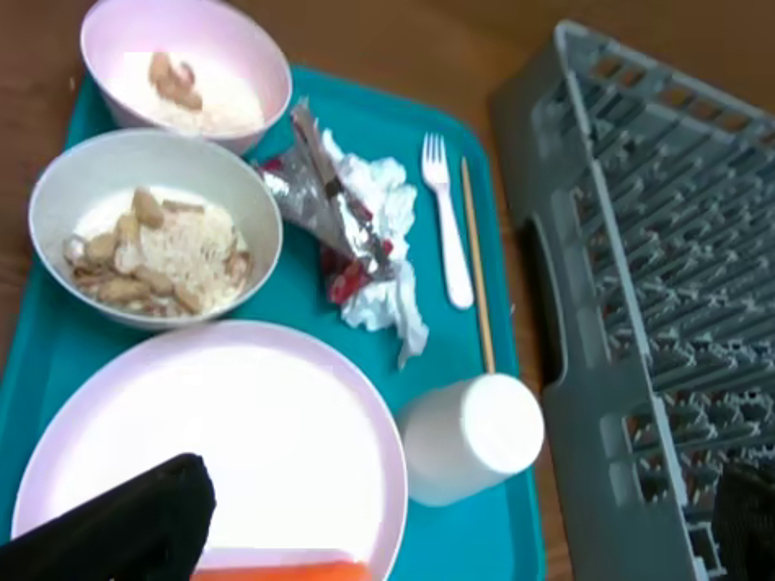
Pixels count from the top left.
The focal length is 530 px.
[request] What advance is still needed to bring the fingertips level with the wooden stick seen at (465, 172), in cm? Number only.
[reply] 40.3
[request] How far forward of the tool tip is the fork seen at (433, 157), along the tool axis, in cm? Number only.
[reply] 39.4
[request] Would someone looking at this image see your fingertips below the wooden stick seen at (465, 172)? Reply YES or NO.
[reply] YES.
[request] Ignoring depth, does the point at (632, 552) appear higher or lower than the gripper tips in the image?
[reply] Lower.
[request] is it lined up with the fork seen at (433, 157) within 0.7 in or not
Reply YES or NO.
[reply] NO.
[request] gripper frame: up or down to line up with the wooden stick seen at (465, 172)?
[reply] down
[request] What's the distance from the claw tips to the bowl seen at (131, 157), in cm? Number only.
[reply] 29.9
